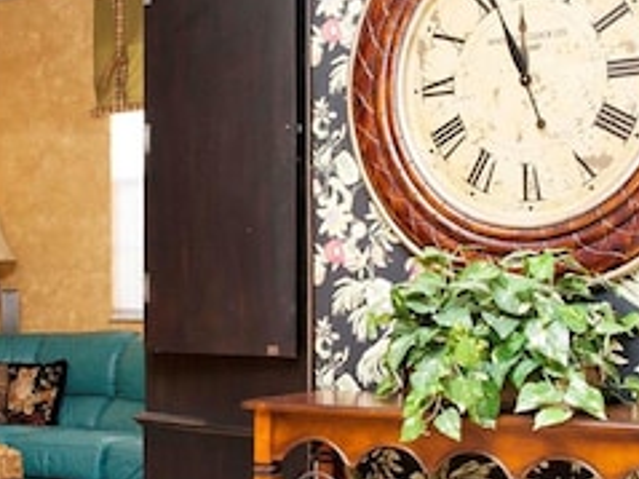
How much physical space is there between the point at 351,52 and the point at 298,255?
1.88 feet

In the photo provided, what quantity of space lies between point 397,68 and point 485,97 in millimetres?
258

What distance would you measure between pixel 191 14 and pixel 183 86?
22 cm

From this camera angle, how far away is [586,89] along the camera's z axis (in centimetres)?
281

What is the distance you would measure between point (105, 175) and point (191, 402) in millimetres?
3424

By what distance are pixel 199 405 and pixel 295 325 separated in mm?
458

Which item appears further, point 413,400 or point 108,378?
point 108,378

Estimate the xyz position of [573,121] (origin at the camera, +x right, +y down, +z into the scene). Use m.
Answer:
(0.59, -0.27, 2.82)

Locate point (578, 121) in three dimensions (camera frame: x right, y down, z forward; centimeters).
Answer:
(60, -27, 282)

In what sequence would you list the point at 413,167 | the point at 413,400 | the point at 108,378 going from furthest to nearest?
1. the point at 108,378
2. the point at 413,167
3. the point at 413,400

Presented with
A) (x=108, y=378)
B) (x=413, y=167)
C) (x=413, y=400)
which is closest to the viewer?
(x=413, y=400)

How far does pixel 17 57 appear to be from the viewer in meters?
7.25

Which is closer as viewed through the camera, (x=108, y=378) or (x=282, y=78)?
(x=282, y=78)

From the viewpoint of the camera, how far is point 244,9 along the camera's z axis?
11.3ft

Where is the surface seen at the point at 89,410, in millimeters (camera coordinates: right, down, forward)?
(-1221, 908, 6235)

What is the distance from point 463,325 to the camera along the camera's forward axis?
2494mm

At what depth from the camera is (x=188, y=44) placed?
11.7 ft

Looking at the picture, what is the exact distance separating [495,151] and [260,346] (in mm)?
886

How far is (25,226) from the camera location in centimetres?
720

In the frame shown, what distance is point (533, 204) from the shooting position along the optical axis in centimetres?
287

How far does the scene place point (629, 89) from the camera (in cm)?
275

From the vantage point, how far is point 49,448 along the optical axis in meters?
5.72

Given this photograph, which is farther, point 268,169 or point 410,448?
point 268,169
